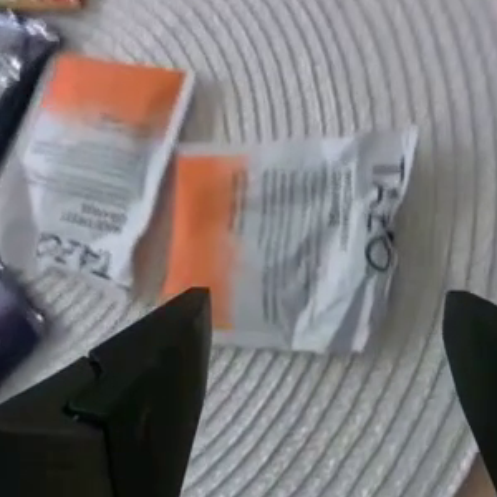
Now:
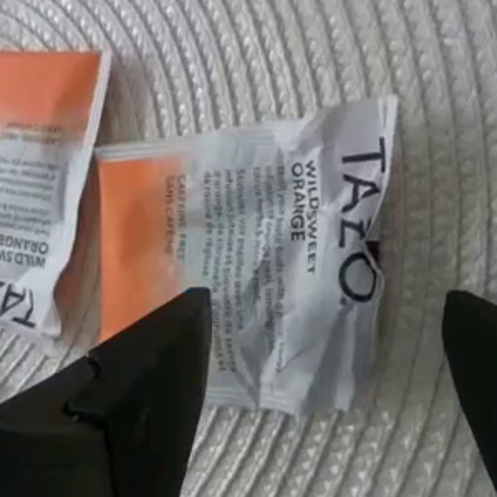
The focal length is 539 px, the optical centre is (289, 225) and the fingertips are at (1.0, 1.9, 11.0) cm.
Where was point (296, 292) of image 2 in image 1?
[330, 263]
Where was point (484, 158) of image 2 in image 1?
[474, 179]
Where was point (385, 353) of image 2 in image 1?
[392, 313]
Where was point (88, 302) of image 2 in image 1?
[157, 263]
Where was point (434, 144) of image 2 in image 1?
[439, 167]
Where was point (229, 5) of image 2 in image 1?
[292, 50]
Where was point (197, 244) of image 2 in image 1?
[254, 223]
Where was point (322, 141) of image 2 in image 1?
[358, 156]
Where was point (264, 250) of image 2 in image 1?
[307, 232]
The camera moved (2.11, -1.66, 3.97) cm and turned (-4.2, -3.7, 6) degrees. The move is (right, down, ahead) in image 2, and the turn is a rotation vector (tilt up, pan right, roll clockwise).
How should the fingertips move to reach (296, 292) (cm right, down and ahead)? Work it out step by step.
Same point in image 1: (330, 263)
Lens distortion: small
Without the rotation = (330, 263) rotated by (4.2, 3.7, -6) degrees = (367, 217)
Parallax in y = 217 - 292 = -75 px
Pixels from centre = 217 - 225 = -8 px
Depth = (focal length * move down - pixels from centre * move ahead) / parallax = (539 * (-1.66) - (-8) * 3.97) / (-75) = (-894.74 - (-31.76)) / (-75) = -862.98 / (-75) = 11.5 cm
Right of the camera = (x - centre x) * depth / focal length = (296 - 289) * 11.5 / 539 = 0.1 cm
Down from the camera = (y - centre y) * depth / focal length = (292 - 225) * 11.5 / 539 = 1.4 cm
Offset = (right, down, depth) - fingertips = (0.1, 1.4, 11.5) - (1.0, 1.9, 11.0) = (-0.9, -0.5, 0.5) cm
Would the fingertips close on that exact spot? maybe
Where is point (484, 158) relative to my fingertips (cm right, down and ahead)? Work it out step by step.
Same point in image 1: (474, 179)
Lens distortion: small
Without the rotation = (474, 179) rotated by (4.2, 3.7, -6) degrees = (508, 116)
Parallax in y = 116 - 158 = -42 px
Pixels from centre = 116 - 225 = -109 px
Depth = (focal length * move down - pixels from centre * move ahead) / parallax = (539 * (-1.66) - (-109) * 3.97) / (-42) = (-894.74 - (-432.73)) / (-42) = -462.01 / (-42) = 11.0 cm
Right of the camera = (x - centre x) * depth / focal length = (484 - 289) * 11.0 / 539 = 4.0 cm
Down from the camera = (y - centre y) * depth / focal length = (158 - 225) * 11.0 / 539 = -1.4 cm
Offset = (right, down, depth) - fingertips = (4.0, -1.4, 11.0) - (1.0, 1.9, 11.0) = (3.0, -3.3, 0.0) cm
Would the fingertips close on that exact spot? no
